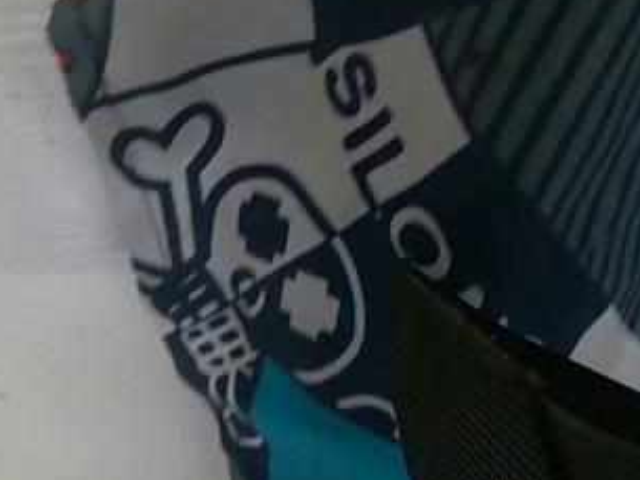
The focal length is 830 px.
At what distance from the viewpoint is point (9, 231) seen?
20.9 cm

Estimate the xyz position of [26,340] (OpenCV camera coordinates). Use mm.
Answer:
(-83, 29, 226)

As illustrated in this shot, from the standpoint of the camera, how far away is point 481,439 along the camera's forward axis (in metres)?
0.105

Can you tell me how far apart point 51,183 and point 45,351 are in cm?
5.4

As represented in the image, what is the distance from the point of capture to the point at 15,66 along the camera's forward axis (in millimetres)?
187

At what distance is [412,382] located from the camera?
5.33 inches

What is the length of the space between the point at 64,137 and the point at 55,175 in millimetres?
11

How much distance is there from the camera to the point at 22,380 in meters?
0.234

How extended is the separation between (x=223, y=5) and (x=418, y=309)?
0.066 meters

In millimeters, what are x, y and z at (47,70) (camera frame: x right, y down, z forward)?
(-65, -40, 188)

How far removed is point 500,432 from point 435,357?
2.5cm

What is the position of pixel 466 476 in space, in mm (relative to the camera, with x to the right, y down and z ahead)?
(18, 30, 111)

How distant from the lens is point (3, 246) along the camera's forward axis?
211 mm

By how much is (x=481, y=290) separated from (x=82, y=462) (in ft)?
0.476

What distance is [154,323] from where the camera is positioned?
22.4cm

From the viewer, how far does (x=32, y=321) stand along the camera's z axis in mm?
223

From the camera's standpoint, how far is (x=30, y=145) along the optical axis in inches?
7.76

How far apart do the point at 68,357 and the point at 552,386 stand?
166 millimetres
